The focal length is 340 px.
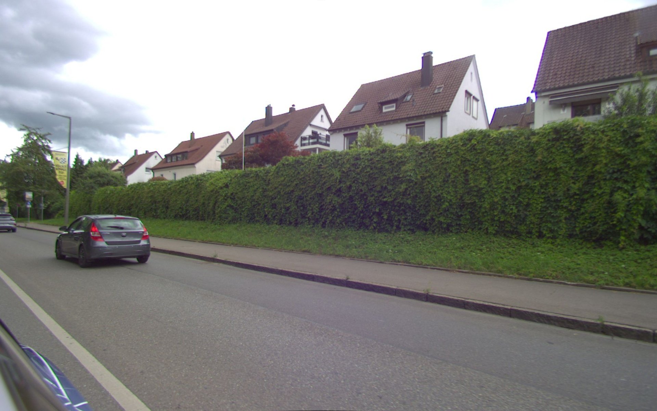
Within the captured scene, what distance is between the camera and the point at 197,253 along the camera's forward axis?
12.2 metres

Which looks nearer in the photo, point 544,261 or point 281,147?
point 544,261

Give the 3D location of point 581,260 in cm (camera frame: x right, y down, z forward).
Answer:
(569, 120, 752)

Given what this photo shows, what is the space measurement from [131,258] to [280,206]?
7.59m

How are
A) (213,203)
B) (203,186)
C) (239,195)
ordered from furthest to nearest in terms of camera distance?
1. (203,186)
2. (213,203)
3. (239,195)

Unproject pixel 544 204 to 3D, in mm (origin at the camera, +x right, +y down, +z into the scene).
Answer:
(5819, 5, 8988)

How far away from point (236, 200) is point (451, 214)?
11563mm

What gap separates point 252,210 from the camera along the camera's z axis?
17.4m

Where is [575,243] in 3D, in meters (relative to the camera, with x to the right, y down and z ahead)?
(6.23, 0.94, 8.44)

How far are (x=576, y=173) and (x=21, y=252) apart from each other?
722 inches

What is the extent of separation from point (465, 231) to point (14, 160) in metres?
63.4

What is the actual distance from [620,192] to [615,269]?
1942 mm

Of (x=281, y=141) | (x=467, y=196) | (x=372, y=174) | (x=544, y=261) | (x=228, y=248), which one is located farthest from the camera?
(x=281, y=141)

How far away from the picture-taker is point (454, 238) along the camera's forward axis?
10.3 m

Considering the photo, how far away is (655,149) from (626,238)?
79.3 inches

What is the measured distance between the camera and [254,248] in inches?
537

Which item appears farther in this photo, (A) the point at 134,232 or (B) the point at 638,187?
(A) the point at 134,232

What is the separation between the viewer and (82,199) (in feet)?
122

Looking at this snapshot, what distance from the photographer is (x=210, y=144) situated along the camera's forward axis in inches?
1842

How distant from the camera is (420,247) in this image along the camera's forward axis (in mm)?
10218

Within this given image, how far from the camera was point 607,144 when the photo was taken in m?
8.16

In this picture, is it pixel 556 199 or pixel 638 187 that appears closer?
pixel 638 187

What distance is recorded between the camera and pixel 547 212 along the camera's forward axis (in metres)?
8.90
